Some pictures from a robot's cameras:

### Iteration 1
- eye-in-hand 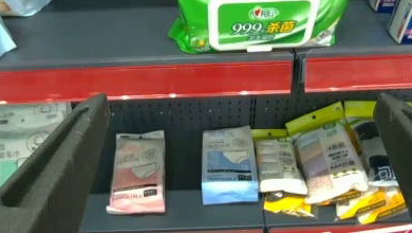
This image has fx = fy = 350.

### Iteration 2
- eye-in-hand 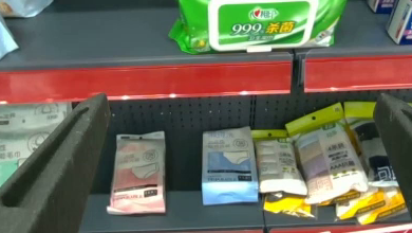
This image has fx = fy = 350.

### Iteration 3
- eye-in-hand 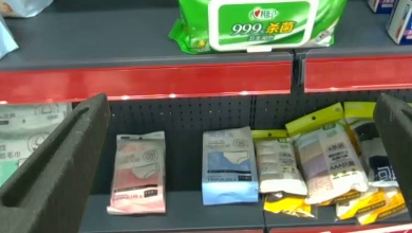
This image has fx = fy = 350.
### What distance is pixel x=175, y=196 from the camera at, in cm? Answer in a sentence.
I'd say 74.0 centimeters.

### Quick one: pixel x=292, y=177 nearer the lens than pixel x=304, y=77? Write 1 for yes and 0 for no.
0

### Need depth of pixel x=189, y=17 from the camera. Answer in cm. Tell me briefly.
35.9 centimeters, roughly.

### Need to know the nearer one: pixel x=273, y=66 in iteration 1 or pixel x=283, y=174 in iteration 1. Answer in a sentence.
Pixel x=273, y=66 in iteration 1 is closer.

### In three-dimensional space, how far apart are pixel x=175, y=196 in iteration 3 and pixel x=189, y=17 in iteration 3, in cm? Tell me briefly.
About 47.0 centimeters.

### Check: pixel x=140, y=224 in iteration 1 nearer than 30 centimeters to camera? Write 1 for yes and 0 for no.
0

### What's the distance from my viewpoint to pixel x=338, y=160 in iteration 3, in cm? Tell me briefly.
Somewhere near 69.1 centimeters.

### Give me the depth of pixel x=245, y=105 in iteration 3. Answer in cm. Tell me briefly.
Somewhere near 81.0 centimeters.

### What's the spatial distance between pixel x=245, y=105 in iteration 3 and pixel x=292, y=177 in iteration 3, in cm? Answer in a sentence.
They're about 20.1 centimeters apart.

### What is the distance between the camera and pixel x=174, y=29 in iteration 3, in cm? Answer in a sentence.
It's roughly 42.6 centimeters from the lens.

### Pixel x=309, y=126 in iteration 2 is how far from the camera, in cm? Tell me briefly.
78.7 centimeters or so.

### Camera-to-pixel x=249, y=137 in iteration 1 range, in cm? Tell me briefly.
Estimated at 79.1 centimeters.

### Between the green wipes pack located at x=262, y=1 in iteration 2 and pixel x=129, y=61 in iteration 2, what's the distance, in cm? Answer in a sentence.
They're about 16.1 centimeters apart.

